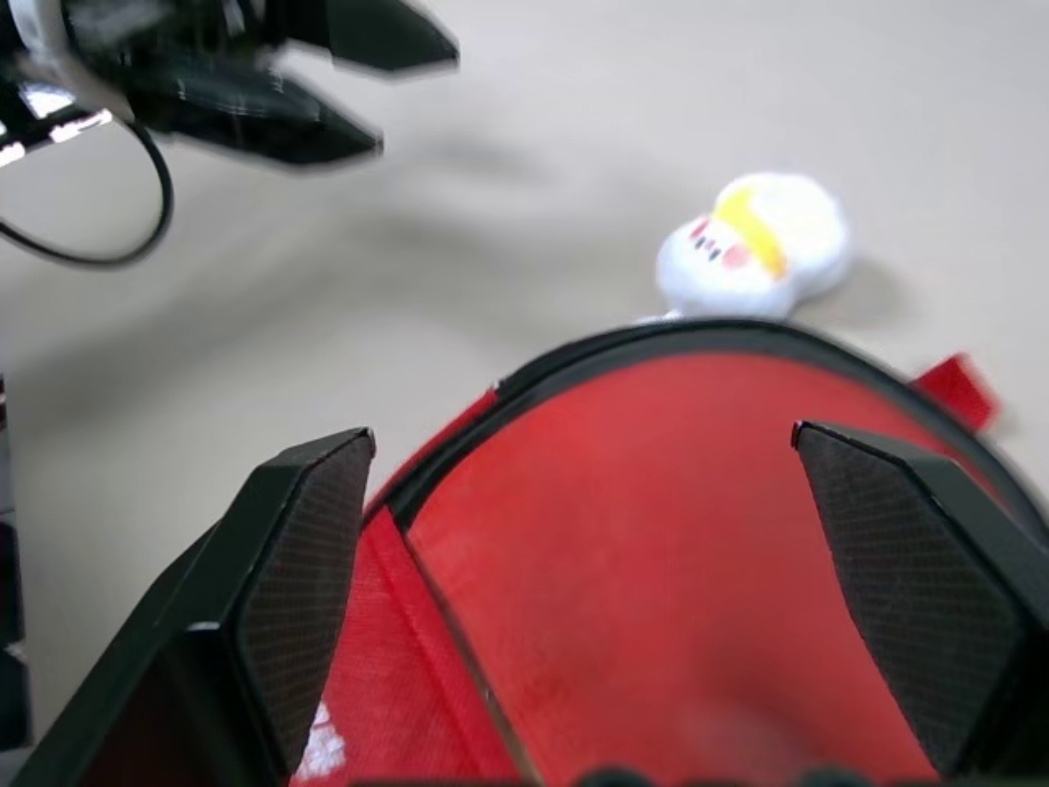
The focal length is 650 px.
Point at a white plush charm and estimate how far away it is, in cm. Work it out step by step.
Location: (771, 246)
Endpoints: (663, 245), (848, 245)
Size in pixels = 848 - 663 = 185 px
Real size ≈ 6.6 cm
Depth = focal length · real size / size in pixels = 650 · 6.6 / 185 = 23.2 cm
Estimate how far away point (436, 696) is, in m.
0.17
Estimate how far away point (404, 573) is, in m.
0.18
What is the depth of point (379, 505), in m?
0.20
